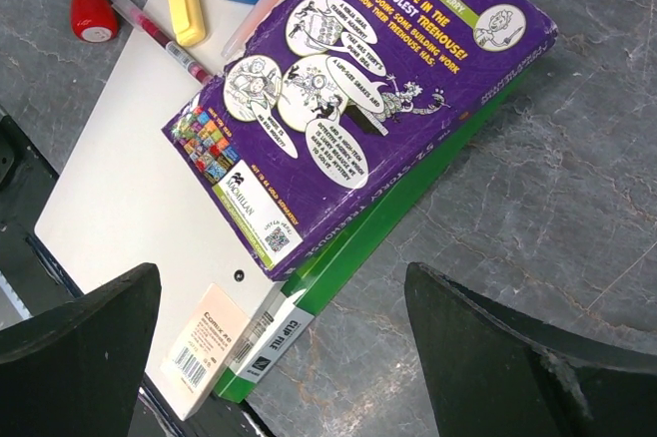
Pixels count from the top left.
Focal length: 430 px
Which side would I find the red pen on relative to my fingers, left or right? left
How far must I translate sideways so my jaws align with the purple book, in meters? 0.052 right
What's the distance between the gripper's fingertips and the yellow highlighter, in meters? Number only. 0.242
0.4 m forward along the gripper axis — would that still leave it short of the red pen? No
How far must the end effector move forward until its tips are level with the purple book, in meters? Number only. 0.138
